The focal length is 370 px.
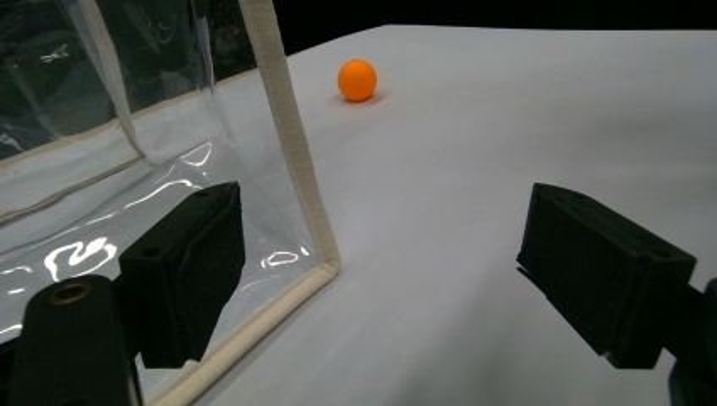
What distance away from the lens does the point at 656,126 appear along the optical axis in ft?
0.908

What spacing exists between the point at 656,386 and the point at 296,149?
0.507 ft

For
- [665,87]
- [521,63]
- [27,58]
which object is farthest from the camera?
[521,63]

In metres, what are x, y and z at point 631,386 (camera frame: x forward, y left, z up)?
(0.124, -0.094, -0.063)

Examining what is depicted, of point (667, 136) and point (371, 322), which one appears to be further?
point (667, 136)

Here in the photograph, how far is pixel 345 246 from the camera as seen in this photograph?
0.198 m

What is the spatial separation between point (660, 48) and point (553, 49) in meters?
0.113

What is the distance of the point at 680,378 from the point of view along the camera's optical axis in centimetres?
6.1

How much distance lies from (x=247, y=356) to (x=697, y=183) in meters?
0.264

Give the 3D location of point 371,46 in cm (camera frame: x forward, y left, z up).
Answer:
(56.8, -2.3, 24.2)

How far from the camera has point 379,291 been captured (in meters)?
0.169

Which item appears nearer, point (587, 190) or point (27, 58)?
point (587, 190)

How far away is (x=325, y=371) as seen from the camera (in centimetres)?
13.9

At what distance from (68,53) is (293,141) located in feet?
0.770

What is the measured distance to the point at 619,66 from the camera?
389 millimetres

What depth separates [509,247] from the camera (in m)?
0.185

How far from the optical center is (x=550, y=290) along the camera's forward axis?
86 mm

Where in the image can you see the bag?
(291,170)
